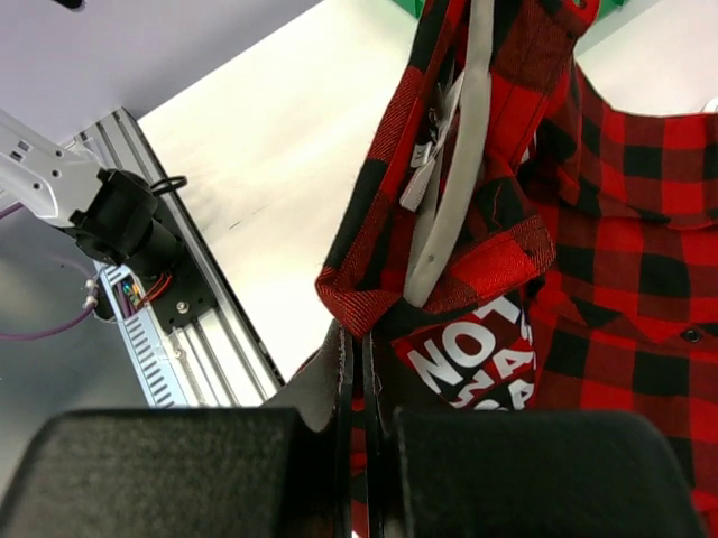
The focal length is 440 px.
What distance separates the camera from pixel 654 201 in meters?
0.43

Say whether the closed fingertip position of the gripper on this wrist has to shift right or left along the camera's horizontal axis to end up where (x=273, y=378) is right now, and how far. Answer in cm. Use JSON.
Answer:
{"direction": "left", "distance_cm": 9.3}

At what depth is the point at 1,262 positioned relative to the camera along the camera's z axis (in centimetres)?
60.4

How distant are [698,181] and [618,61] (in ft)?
0.67

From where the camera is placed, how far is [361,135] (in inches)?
22.41

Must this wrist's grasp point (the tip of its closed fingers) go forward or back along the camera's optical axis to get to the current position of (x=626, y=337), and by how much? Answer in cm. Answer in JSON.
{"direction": "forward", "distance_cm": 25.4}

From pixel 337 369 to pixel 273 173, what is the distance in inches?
20.05

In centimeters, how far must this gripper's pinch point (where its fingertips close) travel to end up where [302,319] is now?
33.7

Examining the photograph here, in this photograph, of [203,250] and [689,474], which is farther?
[203,250]

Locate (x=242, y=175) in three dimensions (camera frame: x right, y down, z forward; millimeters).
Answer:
(-161, -131, 583)

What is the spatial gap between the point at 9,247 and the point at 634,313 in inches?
30.99

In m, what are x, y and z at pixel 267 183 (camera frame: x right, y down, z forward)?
(-0.124, -0.117, 0.568)

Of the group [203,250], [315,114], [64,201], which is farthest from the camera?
[315,114]

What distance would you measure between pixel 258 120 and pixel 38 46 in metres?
0.30

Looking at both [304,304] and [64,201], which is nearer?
[64,201]

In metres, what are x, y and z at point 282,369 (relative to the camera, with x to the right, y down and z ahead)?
(-0.085, 0.100, 0.460)

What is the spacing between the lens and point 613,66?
1.766 feet

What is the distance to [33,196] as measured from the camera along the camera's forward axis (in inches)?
14.68

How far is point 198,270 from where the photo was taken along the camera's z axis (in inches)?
20.61

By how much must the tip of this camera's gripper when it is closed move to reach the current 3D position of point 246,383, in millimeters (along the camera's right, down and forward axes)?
(-122, 97, 311)

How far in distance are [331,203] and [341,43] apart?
0.28 m

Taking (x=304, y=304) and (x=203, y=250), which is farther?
(x=203, y=250)

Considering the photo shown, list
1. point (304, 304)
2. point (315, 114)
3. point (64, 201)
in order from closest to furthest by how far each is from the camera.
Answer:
point (64, 201)
point (304, 304)
point (315, 114)

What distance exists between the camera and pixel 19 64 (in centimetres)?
57.8

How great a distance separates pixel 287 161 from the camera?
1.890 feet

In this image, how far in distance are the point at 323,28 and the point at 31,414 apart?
0.65 metres

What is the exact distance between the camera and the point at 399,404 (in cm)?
8.1
